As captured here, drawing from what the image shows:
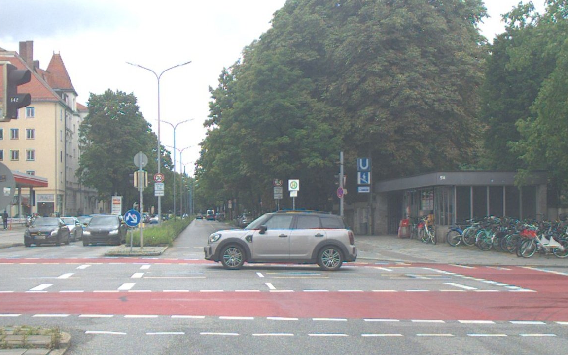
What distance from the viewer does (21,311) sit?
483 inches

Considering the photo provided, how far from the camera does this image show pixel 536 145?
3235 cm

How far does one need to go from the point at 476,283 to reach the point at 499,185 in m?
18.8

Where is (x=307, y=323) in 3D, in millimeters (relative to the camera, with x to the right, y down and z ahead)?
(338, 1963, 11218)

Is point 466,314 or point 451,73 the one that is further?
point 451,73

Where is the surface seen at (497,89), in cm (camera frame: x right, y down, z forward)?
(1047, -409, 4028)

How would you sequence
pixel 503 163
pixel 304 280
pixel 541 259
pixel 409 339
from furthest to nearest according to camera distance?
pixel 503 163 > pixel 541 259 > pixel 304 280 > pixel 409 339

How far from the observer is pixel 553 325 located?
1143 cm

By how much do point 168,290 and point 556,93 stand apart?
19.6 metres

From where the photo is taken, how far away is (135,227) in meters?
28.6

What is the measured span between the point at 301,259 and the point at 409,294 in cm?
677

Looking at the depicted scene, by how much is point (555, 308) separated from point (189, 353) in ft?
23.4

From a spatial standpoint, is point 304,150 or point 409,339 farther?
point 304,150

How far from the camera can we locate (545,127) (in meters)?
29.8

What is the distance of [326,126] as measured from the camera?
47.1m

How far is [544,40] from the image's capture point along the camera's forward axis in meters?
30.1

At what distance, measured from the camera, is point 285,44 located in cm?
5183

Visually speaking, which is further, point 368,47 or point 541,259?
point 368,47

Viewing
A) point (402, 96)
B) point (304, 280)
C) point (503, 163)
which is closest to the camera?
point (304, 280)

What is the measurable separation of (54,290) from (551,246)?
59.9 ft

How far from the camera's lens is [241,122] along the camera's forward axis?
47.7 meters

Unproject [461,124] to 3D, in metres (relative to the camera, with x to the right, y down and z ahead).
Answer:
(10.59, -2.98, 48.80)

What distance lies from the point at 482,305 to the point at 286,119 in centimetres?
3493
